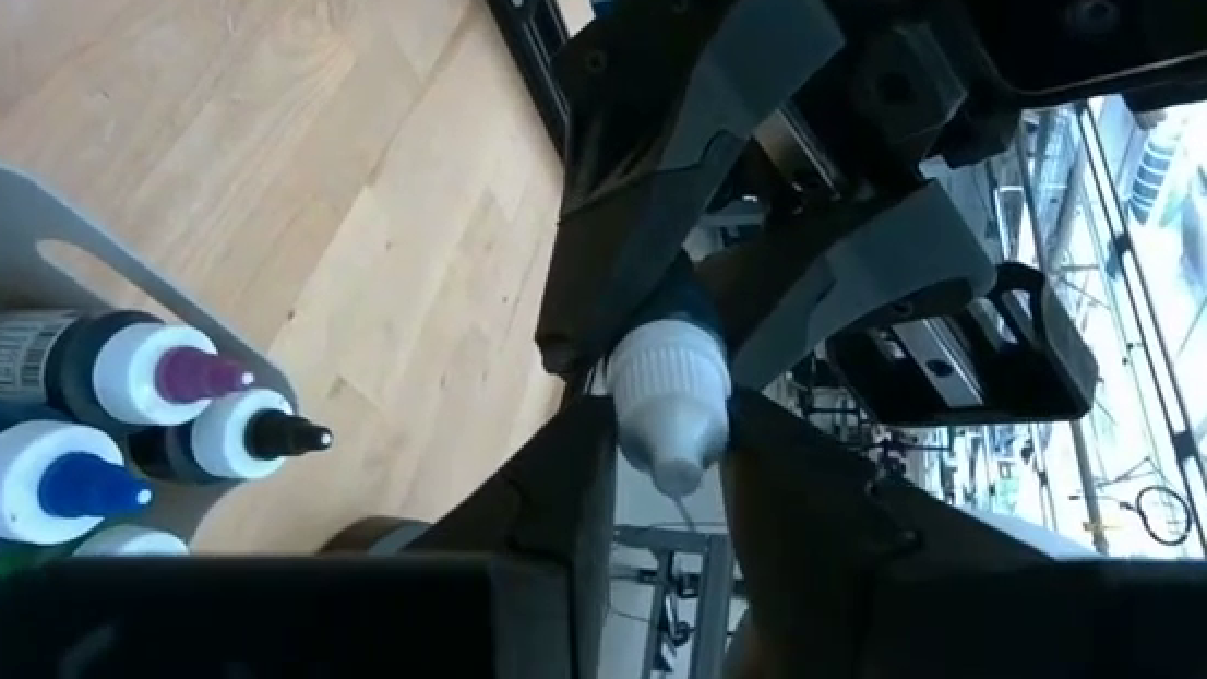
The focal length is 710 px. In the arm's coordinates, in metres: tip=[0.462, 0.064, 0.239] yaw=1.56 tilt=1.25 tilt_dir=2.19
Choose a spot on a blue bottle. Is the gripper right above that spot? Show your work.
Blue bottle: at (16, 479)
Where the gripper would land: (70, 423)
Offset right in the picture: about -0.008 m
Offset up in the picture: about -0.013 m
Picture right, in the arm's axes = (cos(yaw), sin(yaw)) = (cos(1.56), sin(1.56)) = (0.011, 1.000)
Picture up, in the arm's axes = (-sin(yaw), cos(yaw)) = (-1.000, 0.011)
Move = offset right * picture right + offset up * picture up = -0.008 * (0.011, 1.000) + (-0.013) * (-1.000, 0.011) = (0.013, -0.008) m
Goal = tip + move = (0.462, 0.064) + (0.013, -0.008) = (0.475, 0.056) m
Distance to move = sqrt(0.013^2 + (-0.008)^2) = 0.015 m
Lined up (within 0.02 m)? 0.015 < 0.02, so yes
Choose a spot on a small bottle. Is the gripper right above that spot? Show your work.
Small bottle: at (127, 370)
Where the gripper would land: (70, 423)
Offset right in the picture: about 0.012 m
Offset up in the picture: about 0.013 m
Picture right, in the arm's axes = (cos(yaw), sin(yaw)) = (cos(1.56), sin(1.56)) = (0.011, 1.000)
Picture up, in the arm's axes = (-sin(yaw), cos(yaw)) = (-1.000, 0.011)
Move = offset right * picture right + offset up * picture up = 0.012 * (0.011, 1.000) + 0.013 * (-1.000, 0.011) = (-0.013, 0.012) m
Goal = tip + move = (0.462, 0.064) + (-0.013, 0.012) = (0.449, 0.076) m
Distance to move = sqrt((-0.013)^2 + 0.012^2) = 0.018 m
Lined up (within 0.02 m)? 0.018 < 0.02, so yes
